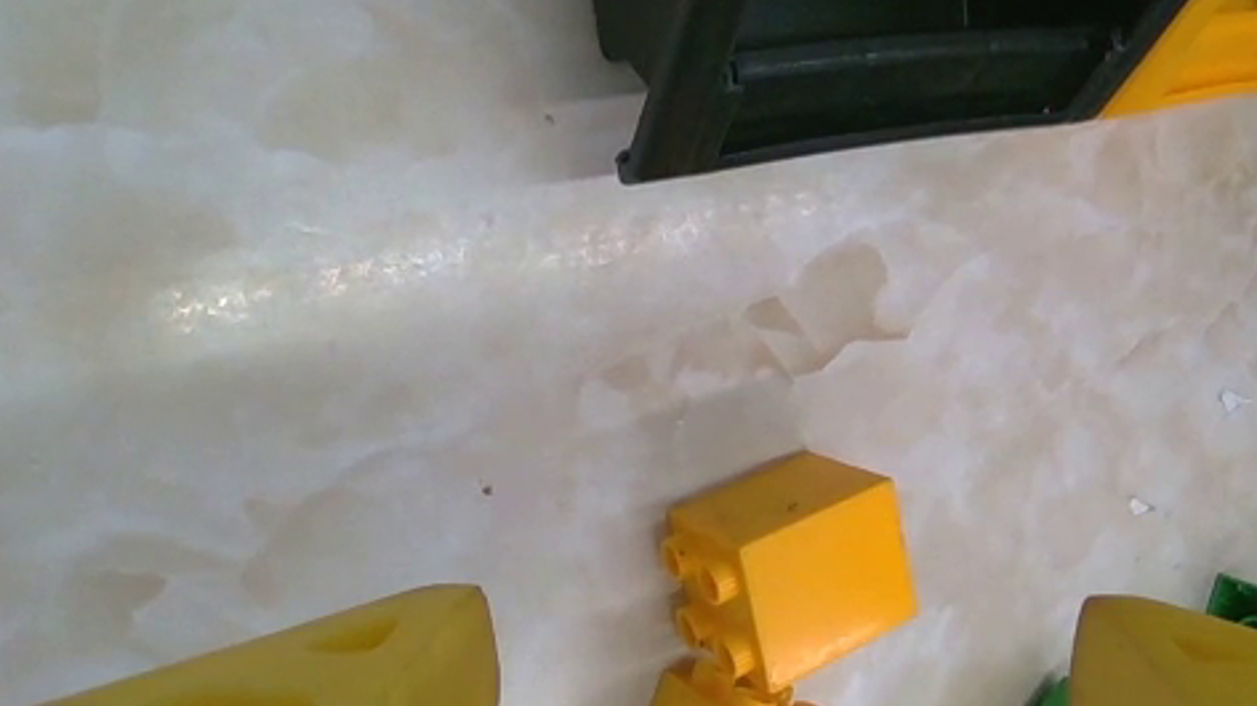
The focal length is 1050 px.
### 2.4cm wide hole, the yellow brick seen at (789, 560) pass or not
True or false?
False

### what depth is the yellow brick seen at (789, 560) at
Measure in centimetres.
The yellow brick seen at (789, 560) lies at roughly 20.7cm from the camera.

